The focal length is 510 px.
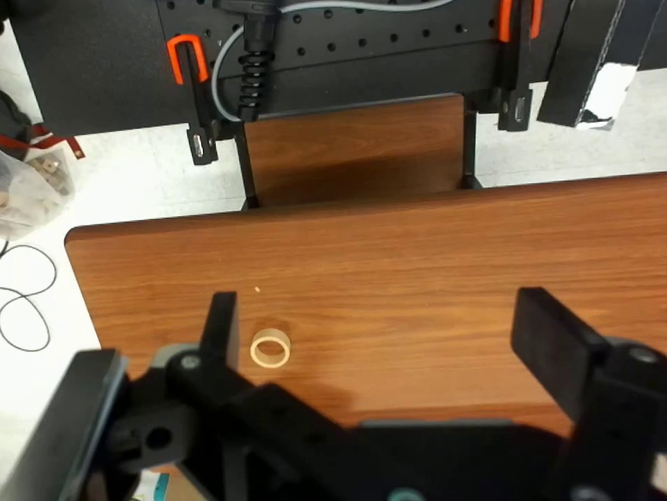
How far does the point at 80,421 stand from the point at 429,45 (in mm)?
412

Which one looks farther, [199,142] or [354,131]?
[354,131]

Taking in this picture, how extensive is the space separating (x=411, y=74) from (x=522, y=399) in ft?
1.172

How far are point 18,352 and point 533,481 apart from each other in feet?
5.749

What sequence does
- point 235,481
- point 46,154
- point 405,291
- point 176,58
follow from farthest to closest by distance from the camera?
1. point 46,154
2. point 405,291
3. point 176,58
4. point 235,481

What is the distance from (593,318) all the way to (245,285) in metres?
0.339

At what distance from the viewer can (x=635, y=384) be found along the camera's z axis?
10.5 centimetres

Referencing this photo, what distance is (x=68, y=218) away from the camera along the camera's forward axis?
128.8 centimetres

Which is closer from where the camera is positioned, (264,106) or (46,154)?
(264,106)

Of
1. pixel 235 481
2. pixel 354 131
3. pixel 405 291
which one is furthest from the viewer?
pixel 354 131

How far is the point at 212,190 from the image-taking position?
1238 mm

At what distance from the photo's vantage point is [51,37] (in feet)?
1.402

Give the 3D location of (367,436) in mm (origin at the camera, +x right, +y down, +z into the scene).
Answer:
(6, 31, 86)

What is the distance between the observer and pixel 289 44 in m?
0.428

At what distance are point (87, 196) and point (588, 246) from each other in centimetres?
116.6

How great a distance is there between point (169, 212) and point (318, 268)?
88.0 cm

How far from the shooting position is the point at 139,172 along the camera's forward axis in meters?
1.224

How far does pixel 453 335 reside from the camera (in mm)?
525

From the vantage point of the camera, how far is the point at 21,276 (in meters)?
1.365

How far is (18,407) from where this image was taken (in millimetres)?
1612

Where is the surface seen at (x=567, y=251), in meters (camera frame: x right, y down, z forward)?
(0.211, 0.001, 0.480)

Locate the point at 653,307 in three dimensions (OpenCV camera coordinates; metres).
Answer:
(0.299, 0.053, 0.505)

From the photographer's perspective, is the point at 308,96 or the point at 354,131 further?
the point at 354,131
